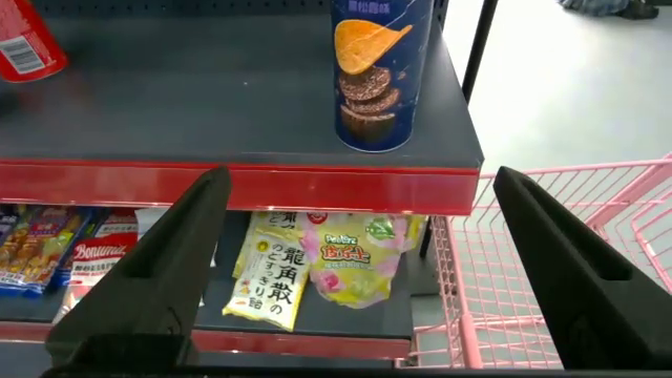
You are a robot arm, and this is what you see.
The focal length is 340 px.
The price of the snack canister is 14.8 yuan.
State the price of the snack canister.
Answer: The snack canister costs 14.8 yuan.
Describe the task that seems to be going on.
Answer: A gripper seems to be picking or placing packaged snacks at a store-style shelf.
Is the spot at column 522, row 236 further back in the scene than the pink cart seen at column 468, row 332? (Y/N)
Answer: N
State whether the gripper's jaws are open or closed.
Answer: Open
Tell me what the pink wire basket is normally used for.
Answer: Holding or carrying goods
